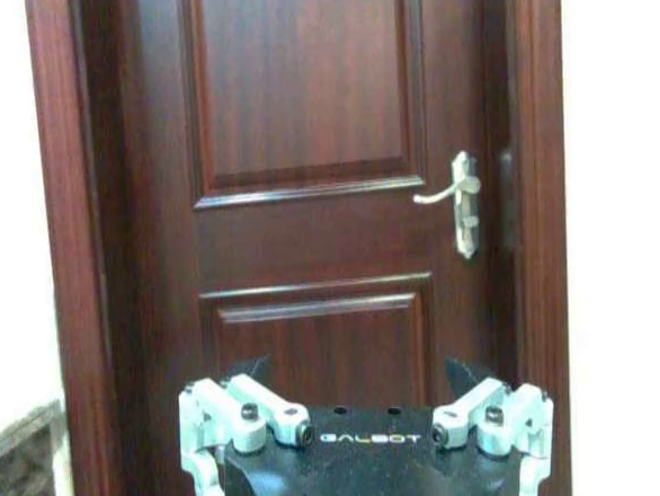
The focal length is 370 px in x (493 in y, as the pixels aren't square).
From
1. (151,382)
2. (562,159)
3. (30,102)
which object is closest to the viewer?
(562,159)

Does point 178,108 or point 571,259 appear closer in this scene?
point 571,259

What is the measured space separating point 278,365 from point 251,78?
1.332 ft

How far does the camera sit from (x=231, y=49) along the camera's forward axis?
0.675m

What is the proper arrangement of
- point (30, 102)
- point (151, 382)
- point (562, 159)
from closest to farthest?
point (562, 159)
point (30, 102)
point (151, 382)

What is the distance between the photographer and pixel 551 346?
56.0 cm

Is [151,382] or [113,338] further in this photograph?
[151,382]

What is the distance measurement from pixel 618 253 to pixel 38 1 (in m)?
0.960

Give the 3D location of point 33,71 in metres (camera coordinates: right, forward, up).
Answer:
(-0.468, 0.592, 0.209)

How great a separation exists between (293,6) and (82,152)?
400 millimetres

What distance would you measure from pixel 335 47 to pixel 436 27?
185 millimetres

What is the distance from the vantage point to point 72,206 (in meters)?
0.599

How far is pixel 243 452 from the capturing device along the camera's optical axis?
0.434ft

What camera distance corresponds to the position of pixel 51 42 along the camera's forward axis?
591 millimetres

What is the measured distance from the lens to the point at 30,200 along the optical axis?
0.615 meters

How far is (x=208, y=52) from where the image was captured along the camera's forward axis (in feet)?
2.222

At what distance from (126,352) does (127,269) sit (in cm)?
11.0

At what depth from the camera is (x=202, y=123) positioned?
0.686 metres

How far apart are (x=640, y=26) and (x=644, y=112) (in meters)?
0.098

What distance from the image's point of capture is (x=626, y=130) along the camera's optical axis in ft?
1.807

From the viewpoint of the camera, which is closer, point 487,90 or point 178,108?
point 487,90

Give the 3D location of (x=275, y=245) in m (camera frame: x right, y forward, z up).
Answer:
(-0.100, 0.693, 0.005)

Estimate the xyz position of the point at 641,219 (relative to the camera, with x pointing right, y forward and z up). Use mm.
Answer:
(488, 555, 34)
